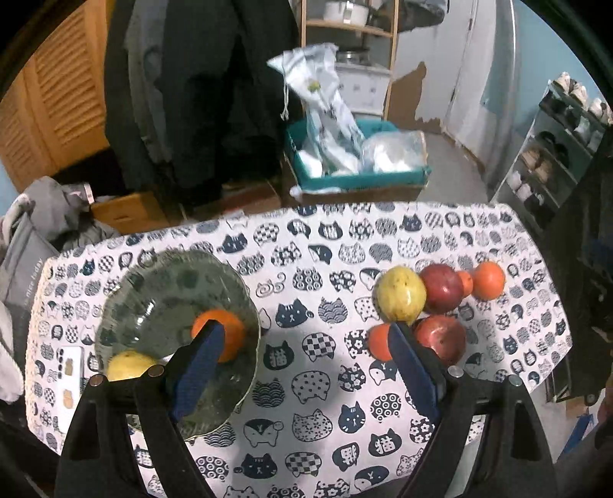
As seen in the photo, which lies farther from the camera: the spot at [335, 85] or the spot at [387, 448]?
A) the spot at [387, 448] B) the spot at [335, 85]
B) the spot at [335, 85]

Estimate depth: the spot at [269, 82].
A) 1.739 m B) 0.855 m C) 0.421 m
C) 0.421 m

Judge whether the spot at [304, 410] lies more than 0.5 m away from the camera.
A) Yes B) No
B) No

